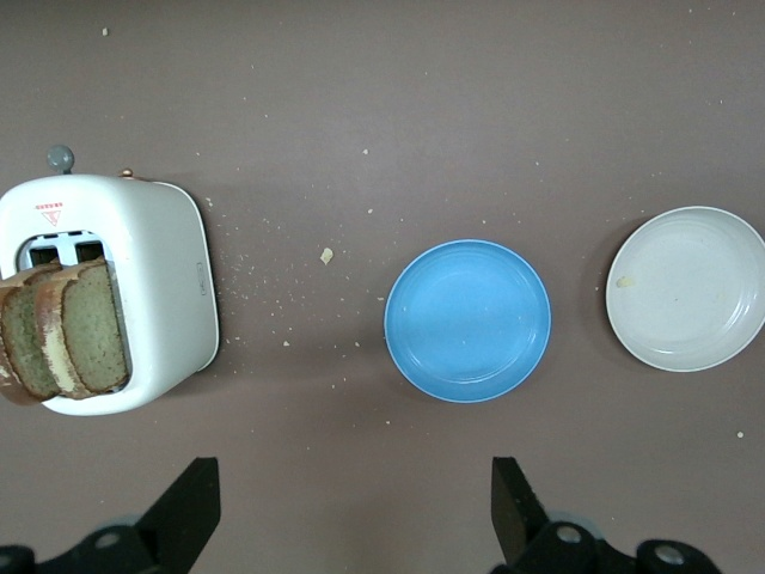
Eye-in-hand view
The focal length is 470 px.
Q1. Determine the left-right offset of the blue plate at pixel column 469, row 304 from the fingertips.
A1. Approximately 11.1 cm to the right.

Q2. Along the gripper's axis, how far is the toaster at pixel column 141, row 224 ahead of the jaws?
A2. Roughly 26.9 cm ahead of the tips.

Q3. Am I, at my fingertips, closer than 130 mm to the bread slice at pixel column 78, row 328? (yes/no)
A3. No

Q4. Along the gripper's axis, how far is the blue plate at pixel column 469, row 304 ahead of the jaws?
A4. Still 41.0 cm.

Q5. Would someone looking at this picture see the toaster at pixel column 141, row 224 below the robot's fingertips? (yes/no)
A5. No.

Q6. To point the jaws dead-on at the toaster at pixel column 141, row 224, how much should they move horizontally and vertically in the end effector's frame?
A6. Go 21.5 cm to the left and 10.2 cm up.

